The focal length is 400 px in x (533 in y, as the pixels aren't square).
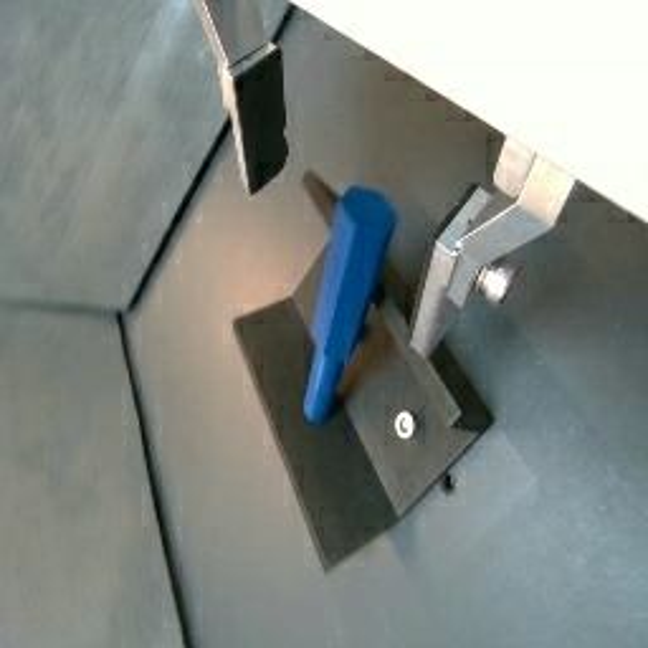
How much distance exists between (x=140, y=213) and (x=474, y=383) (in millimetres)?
306

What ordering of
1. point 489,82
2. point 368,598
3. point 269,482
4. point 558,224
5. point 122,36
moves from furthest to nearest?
point 122,36 > point 269,482 > point 368,598 > point 558,224 > point 489,82

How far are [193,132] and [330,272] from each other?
233 mm

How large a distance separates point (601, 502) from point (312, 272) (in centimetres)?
16.7

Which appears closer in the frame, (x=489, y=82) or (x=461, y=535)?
(x=489, y=82)

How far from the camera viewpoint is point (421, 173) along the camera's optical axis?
22.0 centimetres

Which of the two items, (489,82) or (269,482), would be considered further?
(269,482)

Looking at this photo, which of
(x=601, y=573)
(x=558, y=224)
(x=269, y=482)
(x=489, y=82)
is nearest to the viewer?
(x=489, y=82)

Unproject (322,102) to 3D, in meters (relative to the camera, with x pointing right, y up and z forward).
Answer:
(0.004, 0.115, 0.274)

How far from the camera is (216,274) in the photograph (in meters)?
0.318

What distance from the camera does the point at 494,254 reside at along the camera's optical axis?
0.096 m

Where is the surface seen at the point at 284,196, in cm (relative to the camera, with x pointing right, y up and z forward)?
(-2.3, 6.8, 28.3)

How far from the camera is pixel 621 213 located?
0.162 metres

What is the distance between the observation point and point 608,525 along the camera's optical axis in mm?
150

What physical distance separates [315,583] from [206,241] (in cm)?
21.6

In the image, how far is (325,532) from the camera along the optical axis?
0.185 m

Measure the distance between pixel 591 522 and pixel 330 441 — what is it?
0.377 feet

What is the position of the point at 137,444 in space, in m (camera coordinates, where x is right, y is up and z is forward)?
(-0.153, -0.078, 0.337)

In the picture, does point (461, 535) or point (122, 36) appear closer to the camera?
point (461, 535)

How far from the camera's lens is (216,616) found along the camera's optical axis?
26.6 centimetres

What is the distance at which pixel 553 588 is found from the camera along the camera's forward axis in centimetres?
15.7

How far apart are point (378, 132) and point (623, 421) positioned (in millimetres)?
168

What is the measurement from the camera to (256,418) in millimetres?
269
